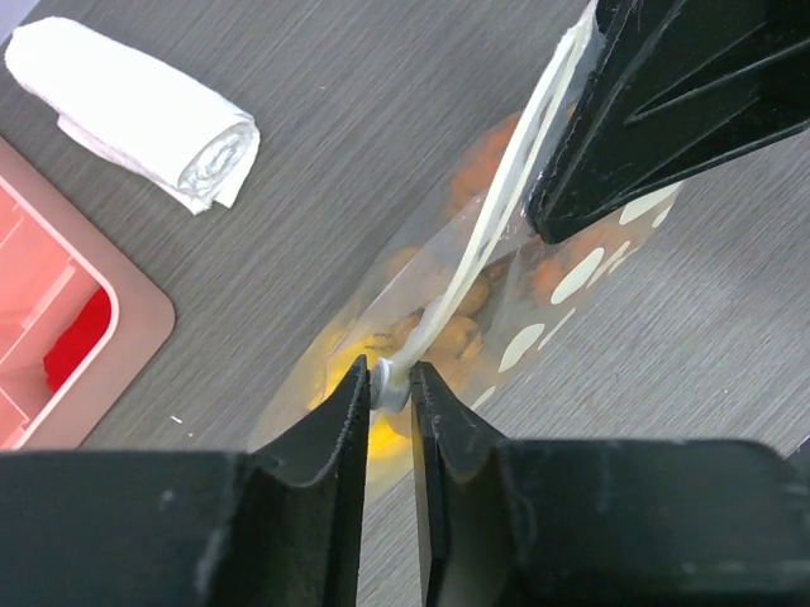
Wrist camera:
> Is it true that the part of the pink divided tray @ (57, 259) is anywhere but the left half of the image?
no
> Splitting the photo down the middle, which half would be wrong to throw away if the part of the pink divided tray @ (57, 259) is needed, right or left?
left
